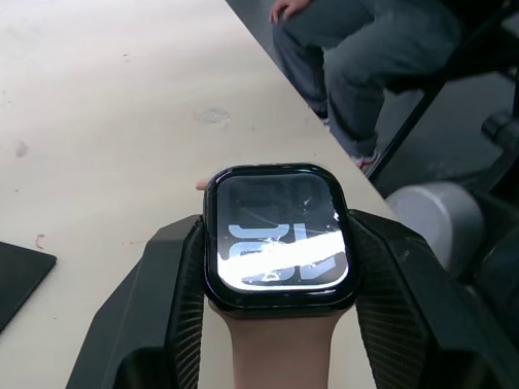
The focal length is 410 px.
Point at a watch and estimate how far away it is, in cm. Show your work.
Pixel: (280, 268)
Edges: (208, 298), (353, 298)
Apparent size = 353 - 208 = 145 px
Real size ~ 3.0 cm
Distance = focal length * real size / apparent size = 410 * 3.0 / 145 = 8.5 cm
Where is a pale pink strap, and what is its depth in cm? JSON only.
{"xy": [280, 355], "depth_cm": 8.8}
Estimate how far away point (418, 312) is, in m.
0.061
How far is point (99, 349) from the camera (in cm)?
6.0
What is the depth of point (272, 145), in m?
0.282
